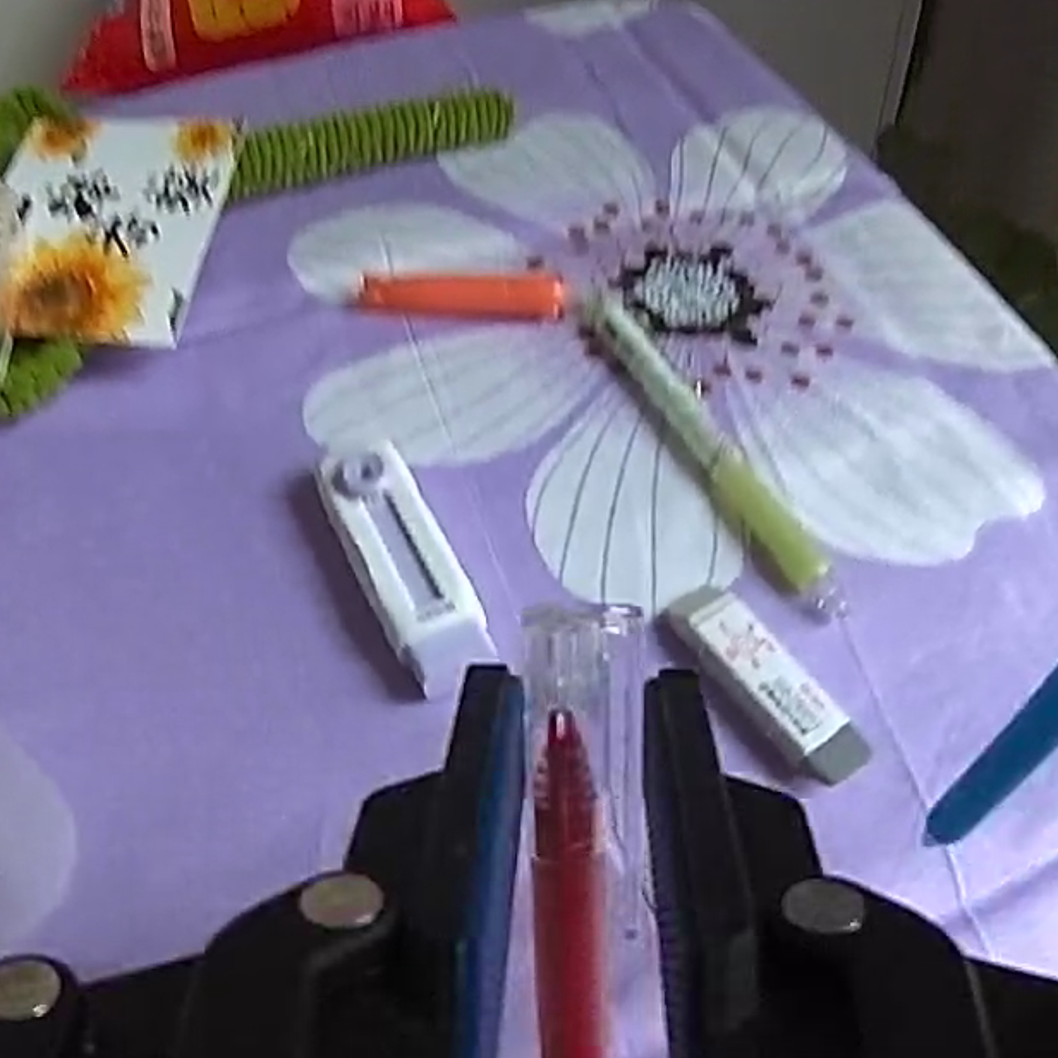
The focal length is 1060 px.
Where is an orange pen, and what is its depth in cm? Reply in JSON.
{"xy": [459, 297], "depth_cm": 33.9}
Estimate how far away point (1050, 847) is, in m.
0.230
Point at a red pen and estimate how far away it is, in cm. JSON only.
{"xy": [572, 1033], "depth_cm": 10.6}
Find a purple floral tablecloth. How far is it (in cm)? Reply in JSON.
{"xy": [177, 619], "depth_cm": 26.4}
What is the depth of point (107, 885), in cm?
21.4
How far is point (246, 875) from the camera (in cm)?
22.0
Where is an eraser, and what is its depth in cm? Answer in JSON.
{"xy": [772, 687], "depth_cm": 24.9}
